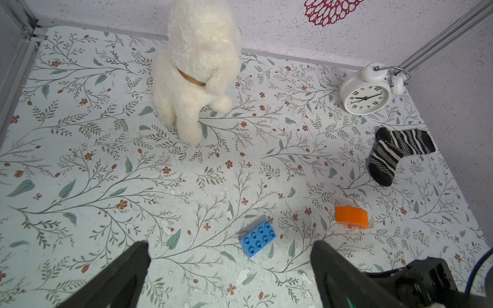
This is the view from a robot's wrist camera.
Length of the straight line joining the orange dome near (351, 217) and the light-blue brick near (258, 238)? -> roughly 21.3 cm
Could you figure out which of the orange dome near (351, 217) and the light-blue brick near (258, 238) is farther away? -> the orange dome
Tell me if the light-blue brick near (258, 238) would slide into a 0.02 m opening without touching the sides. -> no
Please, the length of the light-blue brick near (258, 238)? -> roughly 6.5 cm
